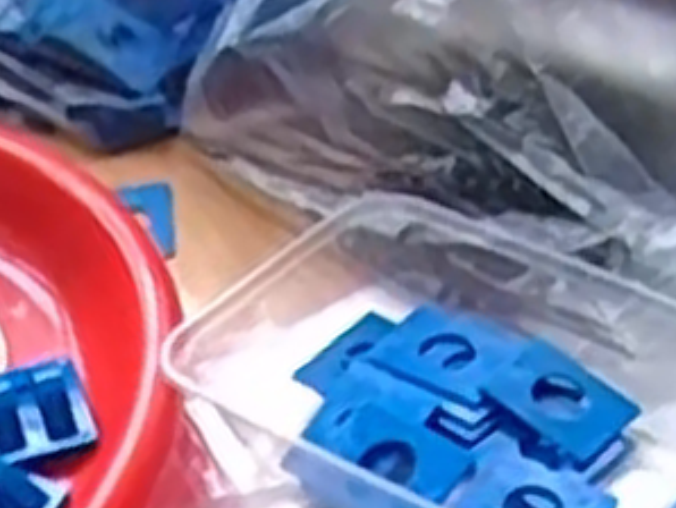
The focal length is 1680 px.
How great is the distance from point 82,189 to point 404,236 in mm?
108

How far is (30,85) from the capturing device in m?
0.649

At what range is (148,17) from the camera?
64.6 cm

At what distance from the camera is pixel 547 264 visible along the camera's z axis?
0.524 m

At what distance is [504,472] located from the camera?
1.595 ft

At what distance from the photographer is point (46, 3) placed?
653 mm

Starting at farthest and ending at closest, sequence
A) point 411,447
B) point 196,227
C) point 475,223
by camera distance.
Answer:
1. point 196,227
2. point 475,223
3. point 411,447

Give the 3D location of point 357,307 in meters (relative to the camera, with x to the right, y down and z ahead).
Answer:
(0.007, 0.018, 0.559)

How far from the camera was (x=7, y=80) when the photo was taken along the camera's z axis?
0.651m

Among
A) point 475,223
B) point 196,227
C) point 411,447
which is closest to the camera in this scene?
point 411,447

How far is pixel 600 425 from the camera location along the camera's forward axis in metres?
0.498

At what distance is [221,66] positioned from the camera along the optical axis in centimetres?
60.0

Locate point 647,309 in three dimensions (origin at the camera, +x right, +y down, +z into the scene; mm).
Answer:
(96, 17, 515)

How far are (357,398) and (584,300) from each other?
78 mm

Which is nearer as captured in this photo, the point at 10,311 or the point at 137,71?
the point at 10,311

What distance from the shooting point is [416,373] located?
1.695ft

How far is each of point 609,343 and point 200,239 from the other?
0.540 feet

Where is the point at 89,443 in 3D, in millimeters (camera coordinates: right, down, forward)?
(-74, 57, 516)

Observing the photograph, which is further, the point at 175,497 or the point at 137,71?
the point at 137,71

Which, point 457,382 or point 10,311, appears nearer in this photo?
point 457,382

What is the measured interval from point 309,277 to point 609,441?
0.140 m

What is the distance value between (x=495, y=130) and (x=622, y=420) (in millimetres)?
104

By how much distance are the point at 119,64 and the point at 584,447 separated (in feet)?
0.840
